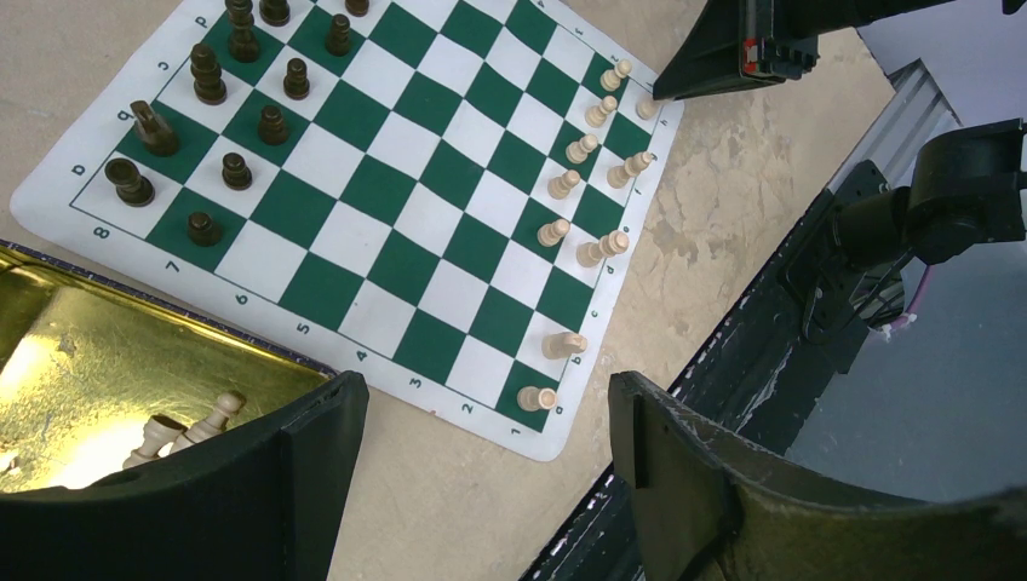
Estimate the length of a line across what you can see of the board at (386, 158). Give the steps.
Real size ≈ 33.6 cm
Edges: (140, 47), (627, 268)
Apparent size = √((627 - 140)² + (268 - 47)²) = 535 px
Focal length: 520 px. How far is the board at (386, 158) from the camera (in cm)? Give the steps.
Distance from the camera = focal length · real size / apparent size = 520 · 33.6 / 535 = 32.7 cm
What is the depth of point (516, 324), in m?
0.35
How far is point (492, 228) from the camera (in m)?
0.36
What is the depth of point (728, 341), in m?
0.43
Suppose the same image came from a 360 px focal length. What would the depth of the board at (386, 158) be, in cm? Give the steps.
Distance from the camera = focal length · real size / apparent size = 360 · 33.6 / 535 = 22.6 cm
